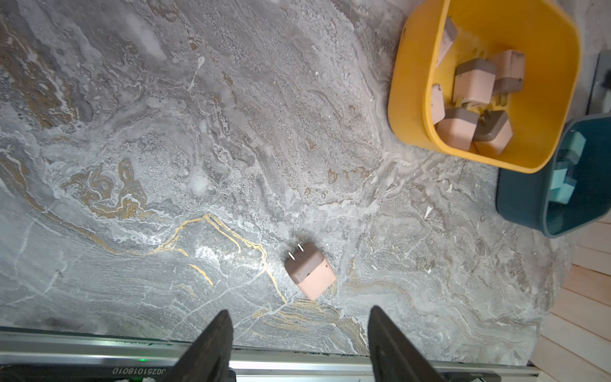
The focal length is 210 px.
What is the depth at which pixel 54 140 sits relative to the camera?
0.158 m

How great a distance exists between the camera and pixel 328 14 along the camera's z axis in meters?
0.210

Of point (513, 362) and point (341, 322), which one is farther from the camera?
point (513, 362)

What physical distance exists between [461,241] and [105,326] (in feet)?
1.518

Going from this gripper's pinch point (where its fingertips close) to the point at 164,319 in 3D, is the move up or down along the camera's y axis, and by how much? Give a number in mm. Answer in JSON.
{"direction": "down", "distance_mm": 62}

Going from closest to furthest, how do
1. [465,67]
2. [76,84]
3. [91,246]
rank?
[76,84], [91,246], [465,67]

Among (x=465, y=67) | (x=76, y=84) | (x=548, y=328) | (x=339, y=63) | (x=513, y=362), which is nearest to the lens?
(x=76, y=84)

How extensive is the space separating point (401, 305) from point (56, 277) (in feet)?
1.281

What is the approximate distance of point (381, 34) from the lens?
23.3cm

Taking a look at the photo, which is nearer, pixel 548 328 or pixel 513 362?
pixel 513 362

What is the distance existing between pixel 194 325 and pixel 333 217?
18.1 centimetres

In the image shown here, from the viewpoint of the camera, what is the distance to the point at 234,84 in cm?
19.2

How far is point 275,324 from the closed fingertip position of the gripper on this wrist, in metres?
0.182

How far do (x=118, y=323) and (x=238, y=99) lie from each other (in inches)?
8.64

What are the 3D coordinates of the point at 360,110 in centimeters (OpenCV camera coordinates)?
(6.8, -8.9, 24.0)

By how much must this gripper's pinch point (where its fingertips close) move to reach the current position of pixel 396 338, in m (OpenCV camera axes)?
(0.033, -0.005, -0.022)

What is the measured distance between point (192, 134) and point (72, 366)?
218 millimetres

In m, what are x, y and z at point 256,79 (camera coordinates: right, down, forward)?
(-0.040, -0.100, 0.198)

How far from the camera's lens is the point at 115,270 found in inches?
7.31

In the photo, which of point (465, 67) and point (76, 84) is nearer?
point (76, 84)

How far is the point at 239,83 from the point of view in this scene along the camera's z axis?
0.634 feet

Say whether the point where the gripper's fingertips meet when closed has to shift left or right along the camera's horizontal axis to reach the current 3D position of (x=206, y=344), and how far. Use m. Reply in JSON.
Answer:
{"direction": "left", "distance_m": 0.032}

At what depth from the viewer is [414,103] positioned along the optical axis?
20.0cm

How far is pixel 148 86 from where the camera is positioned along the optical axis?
6.74 inches

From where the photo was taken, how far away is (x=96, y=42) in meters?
0.156

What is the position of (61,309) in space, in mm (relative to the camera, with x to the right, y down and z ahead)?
(-198, 88, 177)

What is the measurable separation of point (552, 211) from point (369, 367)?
374mm
